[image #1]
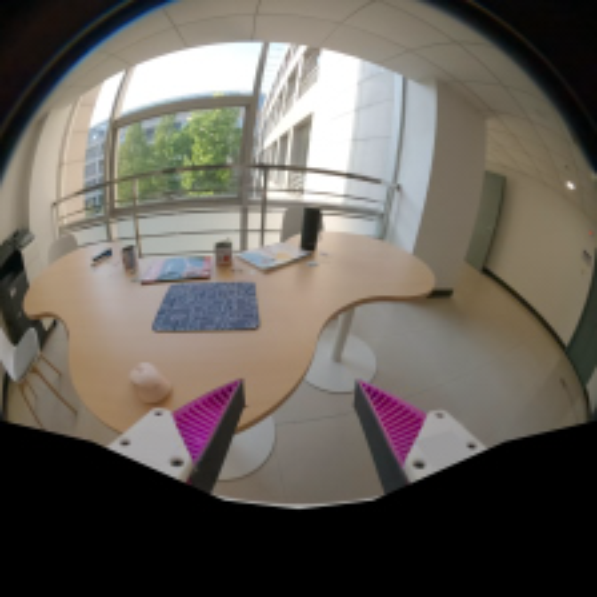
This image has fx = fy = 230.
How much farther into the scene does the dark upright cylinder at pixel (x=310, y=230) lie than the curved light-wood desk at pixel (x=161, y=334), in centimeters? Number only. 55
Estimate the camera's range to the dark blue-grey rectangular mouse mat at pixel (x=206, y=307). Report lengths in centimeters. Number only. 64
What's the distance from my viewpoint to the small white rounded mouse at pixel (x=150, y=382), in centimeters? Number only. 36
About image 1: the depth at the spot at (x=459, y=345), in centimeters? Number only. 173
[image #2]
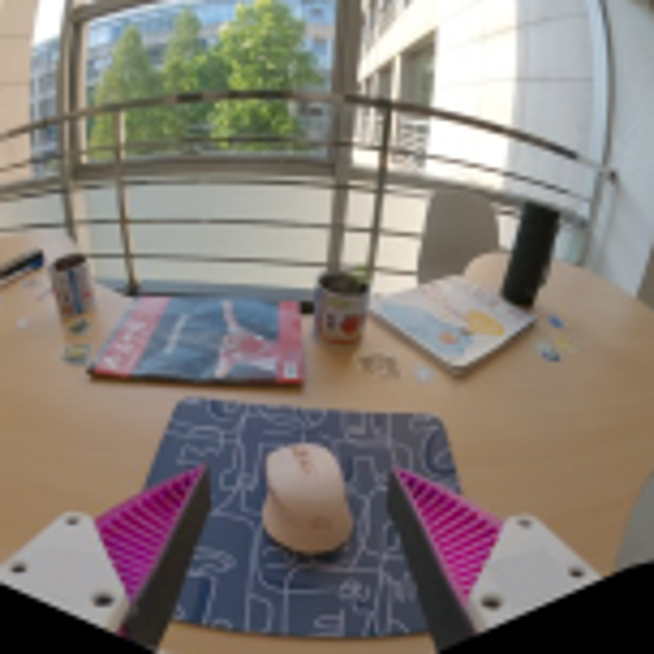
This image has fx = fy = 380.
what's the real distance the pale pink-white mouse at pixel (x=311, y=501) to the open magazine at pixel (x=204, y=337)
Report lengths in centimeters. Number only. 30
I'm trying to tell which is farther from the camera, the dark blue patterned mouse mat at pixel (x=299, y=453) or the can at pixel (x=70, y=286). can
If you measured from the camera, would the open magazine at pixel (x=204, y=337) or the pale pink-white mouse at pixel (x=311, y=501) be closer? pale pink-white mouse
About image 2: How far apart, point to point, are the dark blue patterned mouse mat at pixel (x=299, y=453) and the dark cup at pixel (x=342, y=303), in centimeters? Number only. 23
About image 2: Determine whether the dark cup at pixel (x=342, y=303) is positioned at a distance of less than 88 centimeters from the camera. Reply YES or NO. YES
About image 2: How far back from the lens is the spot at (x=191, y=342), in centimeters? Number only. 49
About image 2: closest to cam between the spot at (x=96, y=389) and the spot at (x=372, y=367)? spot at (x=96, y=389)
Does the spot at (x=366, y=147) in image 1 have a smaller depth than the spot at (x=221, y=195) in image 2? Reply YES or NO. NO
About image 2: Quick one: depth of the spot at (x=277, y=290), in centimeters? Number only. 209
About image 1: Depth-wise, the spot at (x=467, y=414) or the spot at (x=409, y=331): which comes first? spot at (x=467, y=414)
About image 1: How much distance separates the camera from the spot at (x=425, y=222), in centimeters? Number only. 197
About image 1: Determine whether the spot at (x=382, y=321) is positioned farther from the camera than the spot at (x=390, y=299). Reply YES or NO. YES
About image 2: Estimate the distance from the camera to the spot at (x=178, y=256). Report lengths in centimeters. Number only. 193
